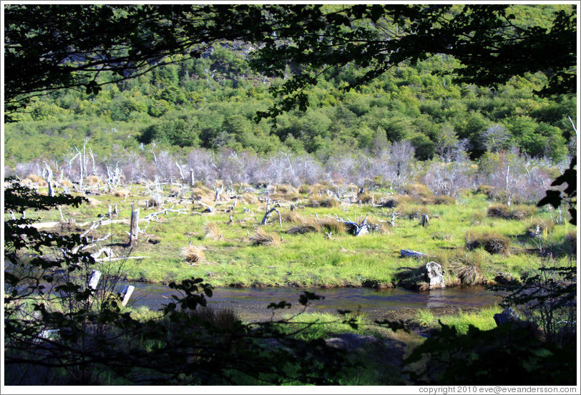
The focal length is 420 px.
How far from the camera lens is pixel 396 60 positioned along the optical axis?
421 centimetres

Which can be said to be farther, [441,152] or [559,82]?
[441,152]

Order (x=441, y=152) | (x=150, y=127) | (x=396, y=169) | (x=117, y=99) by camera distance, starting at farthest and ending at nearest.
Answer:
(x=117, y=99), (x=150, y=127), (x=441, y=152), (x=396, y=169)

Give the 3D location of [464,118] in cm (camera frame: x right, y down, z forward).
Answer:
(2486, -1133, 6025)

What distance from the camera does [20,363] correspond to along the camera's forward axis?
3.35m

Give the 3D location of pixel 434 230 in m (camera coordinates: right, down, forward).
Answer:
(6.04, 1.39, 17.62)

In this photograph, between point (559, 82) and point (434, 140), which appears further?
point (434, 140)

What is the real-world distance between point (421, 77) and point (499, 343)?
79432 millimetres

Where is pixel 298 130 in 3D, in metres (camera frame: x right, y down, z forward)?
(1.14, -10.17, 63.94)

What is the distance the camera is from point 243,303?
10375 millimetres

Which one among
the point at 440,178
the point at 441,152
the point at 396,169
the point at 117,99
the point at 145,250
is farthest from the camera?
the point at 117,99

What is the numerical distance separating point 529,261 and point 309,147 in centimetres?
4878

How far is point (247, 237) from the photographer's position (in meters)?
16.7

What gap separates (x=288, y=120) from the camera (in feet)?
223

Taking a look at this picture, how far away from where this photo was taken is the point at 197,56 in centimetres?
352

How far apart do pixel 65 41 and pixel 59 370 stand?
9.24 feet

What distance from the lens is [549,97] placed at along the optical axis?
18.2 feet

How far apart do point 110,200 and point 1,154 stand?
87.6ft

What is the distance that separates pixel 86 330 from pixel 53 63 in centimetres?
275

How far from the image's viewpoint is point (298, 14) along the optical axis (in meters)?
3.37

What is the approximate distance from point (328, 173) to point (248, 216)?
815 inches

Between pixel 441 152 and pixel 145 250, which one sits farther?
pixel 441 152

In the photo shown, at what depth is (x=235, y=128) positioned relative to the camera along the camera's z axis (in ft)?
202
